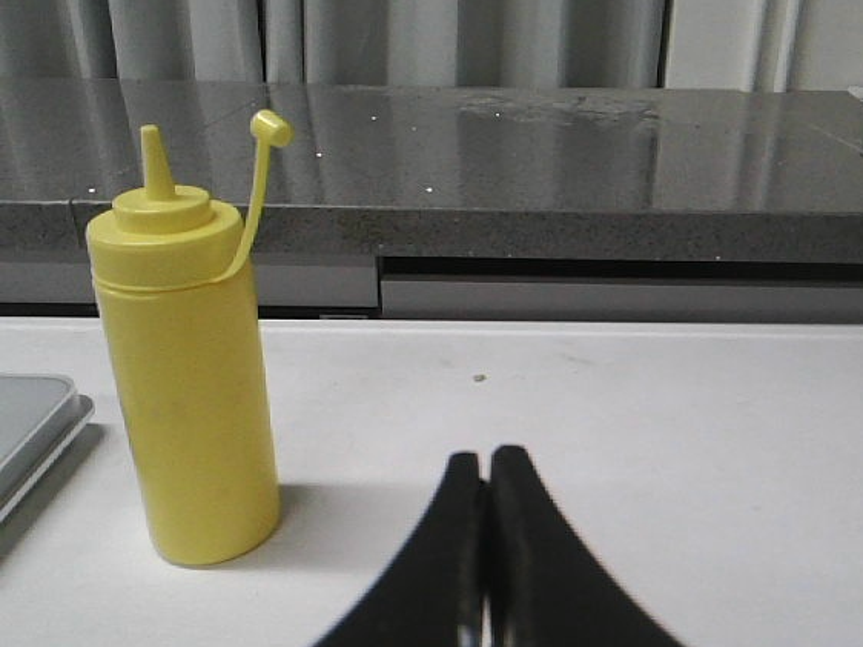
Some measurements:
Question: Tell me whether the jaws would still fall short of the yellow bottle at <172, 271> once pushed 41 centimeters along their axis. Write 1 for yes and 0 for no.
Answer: 0

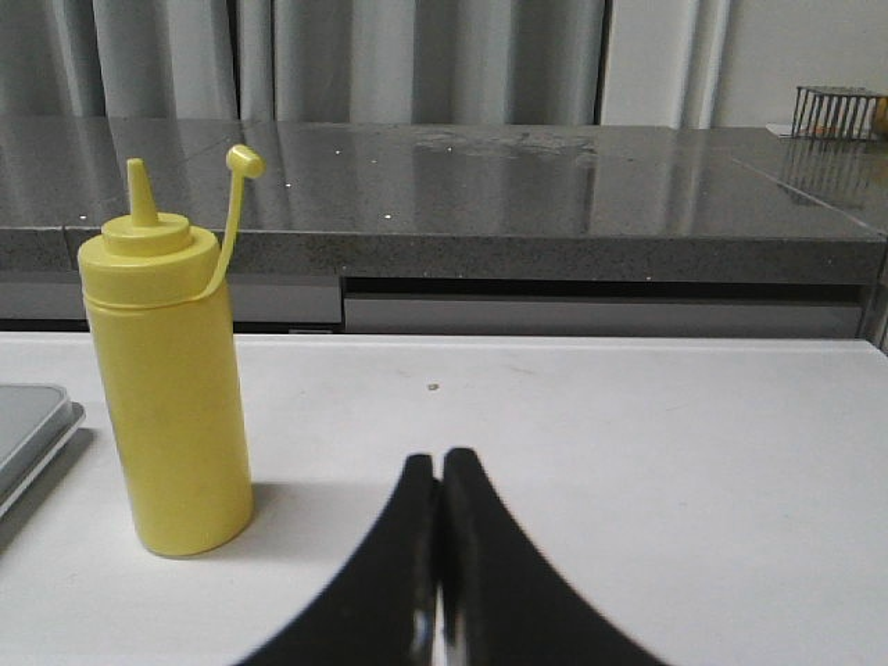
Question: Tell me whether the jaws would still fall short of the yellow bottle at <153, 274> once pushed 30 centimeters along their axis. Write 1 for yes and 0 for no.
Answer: 0

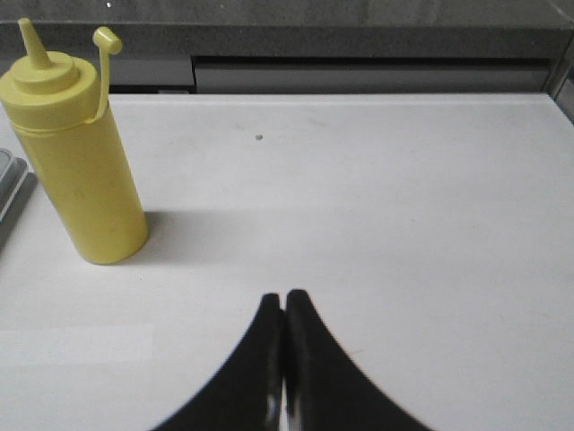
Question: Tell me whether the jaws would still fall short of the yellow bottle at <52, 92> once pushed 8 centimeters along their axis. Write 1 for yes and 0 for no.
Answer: 1

